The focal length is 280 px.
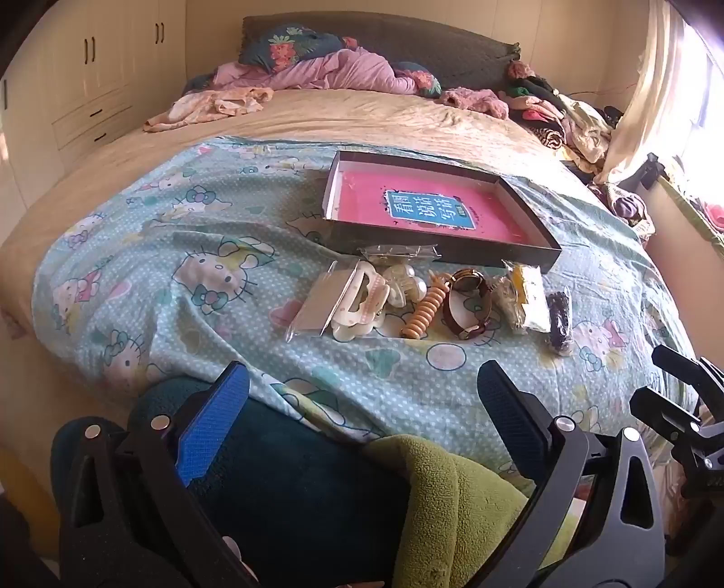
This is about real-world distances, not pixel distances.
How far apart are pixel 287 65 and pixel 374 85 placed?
1.602 feet

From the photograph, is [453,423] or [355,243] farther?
[355,243]

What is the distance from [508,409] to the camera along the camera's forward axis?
0.265 ft

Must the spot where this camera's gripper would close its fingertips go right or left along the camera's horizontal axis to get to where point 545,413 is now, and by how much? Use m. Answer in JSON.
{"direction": "right", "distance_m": 0.060}

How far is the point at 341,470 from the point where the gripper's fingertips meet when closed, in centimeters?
8.2

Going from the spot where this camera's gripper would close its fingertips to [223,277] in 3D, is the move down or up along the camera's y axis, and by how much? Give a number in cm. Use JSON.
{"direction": "up", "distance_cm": 4.6}

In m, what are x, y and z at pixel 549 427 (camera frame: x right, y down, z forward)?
(0.058, 0.042, 0.063)

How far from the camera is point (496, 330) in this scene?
255mm

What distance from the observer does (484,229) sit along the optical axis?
36.0cm

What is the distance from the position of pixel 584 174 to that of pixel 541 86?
2.387 ft

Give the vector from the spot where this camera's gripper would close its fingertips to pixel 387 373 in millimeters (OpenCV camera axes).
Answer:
(21, 34, 87)

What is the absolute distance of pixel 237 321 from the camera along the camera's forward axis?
23.0 cm

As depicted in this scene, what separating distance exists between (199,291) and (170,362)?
8.4 cm

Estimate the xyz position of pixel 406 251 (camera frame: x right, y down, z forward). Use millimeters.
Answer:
(43, -35, 262)

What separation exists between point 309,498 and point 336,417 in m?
0.072

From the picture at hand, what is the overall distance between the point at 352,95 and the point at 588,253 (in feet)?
3.953

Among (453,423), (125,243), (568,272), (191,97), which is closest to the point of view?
(453,423)

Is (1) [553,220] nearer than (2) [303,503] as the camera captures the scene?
No

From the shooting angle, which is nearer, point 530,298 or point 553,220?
point 530,298

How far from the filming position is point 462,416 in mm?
200

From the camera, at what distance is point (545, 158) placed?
0.818m

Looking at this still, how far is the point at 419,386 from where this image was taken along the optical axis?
0.213 meters

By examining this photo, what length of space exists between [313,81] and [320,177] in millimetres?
1267

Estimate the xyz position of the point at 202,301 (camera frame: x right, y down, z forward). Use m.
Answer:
(-0.155, 0.013, 0.241)

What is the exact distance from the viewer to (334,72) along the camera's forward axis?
1183 millimetres

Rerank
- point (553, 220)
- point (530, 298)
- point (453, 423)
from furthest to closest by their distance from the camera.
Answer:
point (553, 220)
point (530, 298)
point (453, 423)

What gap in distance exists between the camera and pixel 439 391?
210 mm
